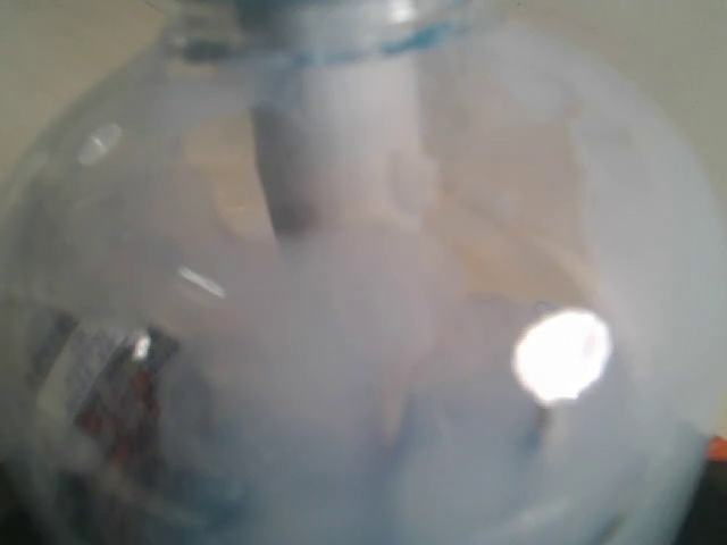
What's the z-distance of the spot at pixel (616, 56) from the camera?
Around 0.384m.
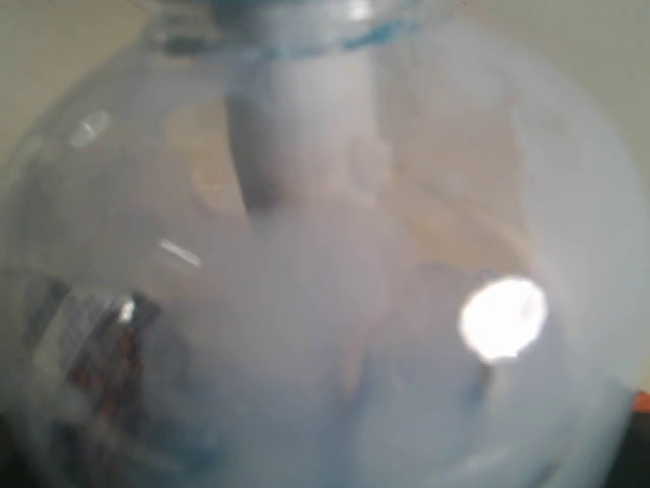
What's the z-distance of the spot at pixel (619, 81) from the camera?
Around 0.366m.
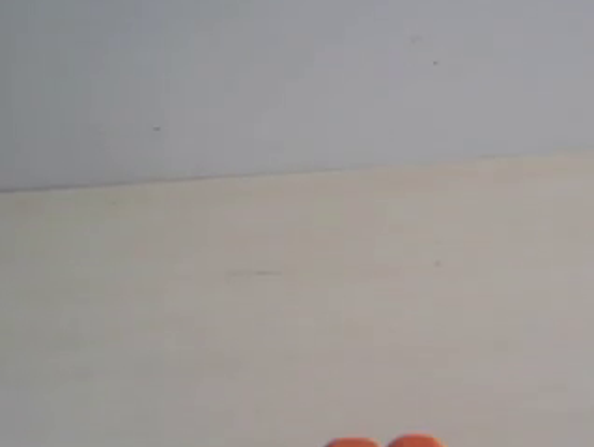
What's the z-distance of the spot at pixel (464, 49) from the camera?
Around 0.663m.
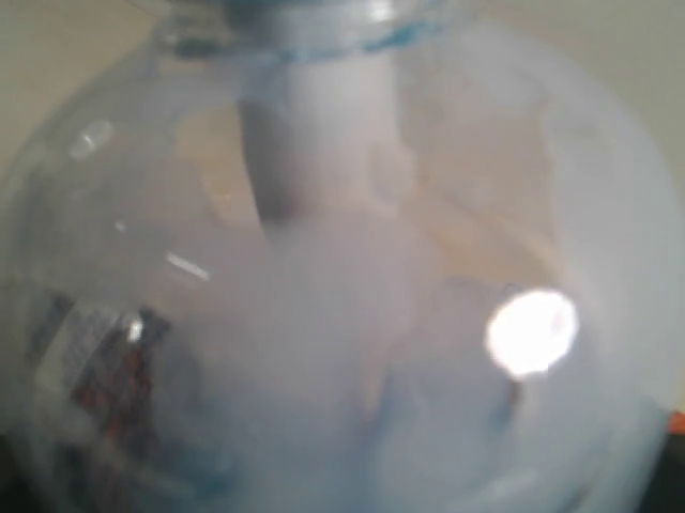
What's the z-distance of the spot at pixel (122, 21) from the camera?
Around 0.597m.
